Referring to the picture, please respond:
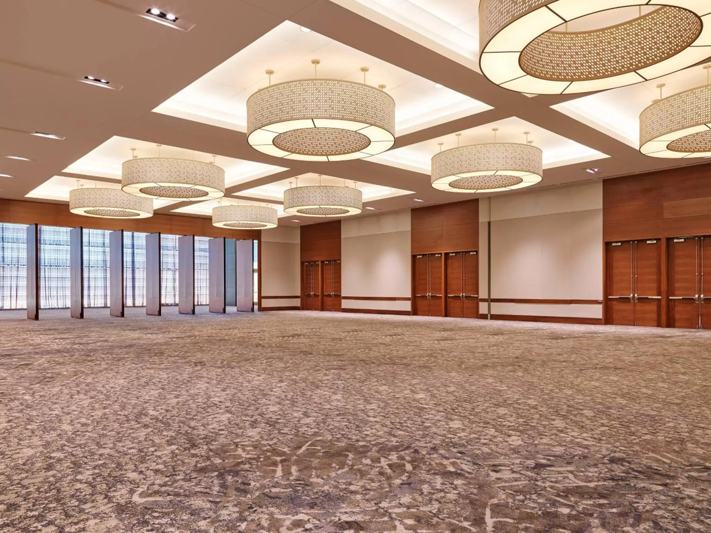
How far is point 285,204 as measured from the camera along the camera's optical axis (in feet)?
48.4

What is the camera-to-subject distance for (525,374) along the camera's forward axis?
6.11 meters

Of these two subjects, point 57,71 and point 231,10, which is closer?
point 231,10

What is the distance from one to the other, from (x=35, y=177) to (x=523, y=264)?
1491 centimetres

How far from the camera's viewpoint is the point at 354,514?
2365mm

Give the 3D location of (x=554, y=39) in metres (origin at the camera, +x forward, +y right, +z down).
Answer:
(5.43, 2.11, -2.41)

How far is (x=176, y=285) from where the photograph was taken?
28.8 metres

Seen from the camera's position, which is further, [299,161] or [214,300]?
[214,300]

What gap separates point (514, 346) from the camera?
29.4 feet

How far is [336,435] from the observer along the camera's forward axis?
3.58 meters

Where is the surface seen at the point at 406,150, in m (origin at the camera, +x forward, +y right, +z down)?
(13.25, 1.33, -3.02)

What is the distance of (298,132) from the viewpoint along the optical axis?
8392mm

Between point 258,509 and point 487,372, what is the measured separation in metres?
4.31

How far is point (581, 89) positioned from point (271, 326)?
32.3 ft

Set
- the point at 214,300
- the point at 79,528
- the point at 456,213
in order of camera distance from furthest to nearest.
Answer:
the point at 214,300
the point at 456,213
the point at 79,528

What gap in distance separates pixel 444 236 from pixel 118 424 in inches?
634

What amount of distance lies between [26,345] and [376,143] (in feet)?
23.8

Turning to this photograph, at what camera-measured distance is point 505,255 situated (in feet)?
56.3

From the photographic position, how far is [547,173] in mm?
13957

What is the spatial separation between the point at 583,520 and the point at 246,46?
274 inches

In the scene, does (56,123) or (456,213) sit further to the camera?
(456,213)

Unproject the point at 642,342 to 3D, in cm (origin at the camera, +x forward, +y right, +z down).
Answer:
(965, 541, 144)

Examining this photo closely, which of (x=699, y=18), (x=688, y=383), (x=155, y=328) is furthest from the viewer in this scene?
(x=155, y=328)
